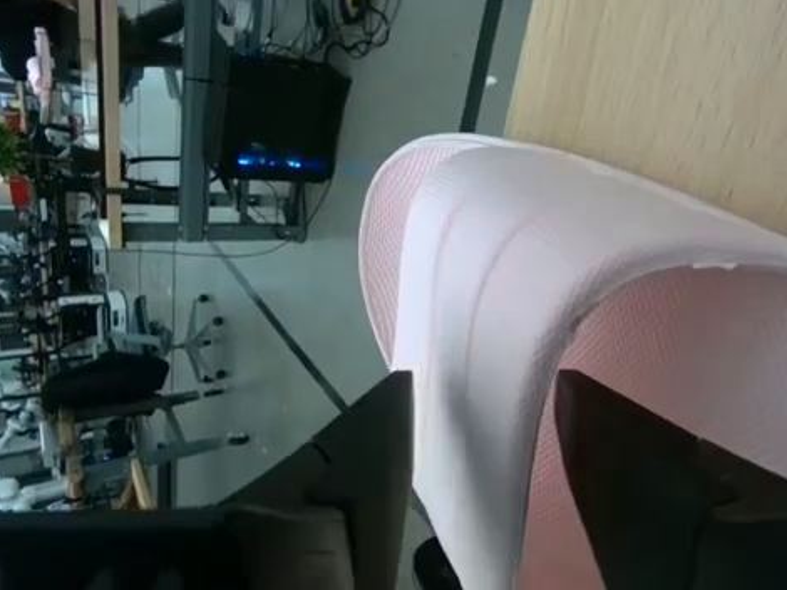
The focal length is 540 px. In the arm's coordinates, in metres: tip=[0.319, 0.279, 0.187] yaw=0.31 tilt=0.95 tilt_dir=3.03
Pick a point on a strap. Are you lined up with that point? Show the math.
Strap: pixel (476, 322)
Spot straight below the gripper: (480, 388)
Error right in the image: about -0.001 m
Error up in the image: about 0.013 m
Image right, in the arm's axes = (cos(yaw), sin(yaw)) = (cos(0.31), sin(0.31)) = (0.952, 0.305)
Image up, in the arm's axes = (-sin(yaw), cos(yaw)) = (-0.305, 0.952)
Move = error right * image right + error up * image up = -0.001 * (0.952, 0.305) + 0.013 * (-0.305, 0.952) = (-0.005, 0.012) m
Goal = tip + move = (0.319, 0.279) + (-0.005, 0.012) = (0.314, 0.291) m
Distance to move = sqrt((-0.005)^2 + 0.012^2) = 0.013 m
Lined up (within 0.02 m)? 0.013 < 0.02, so yes
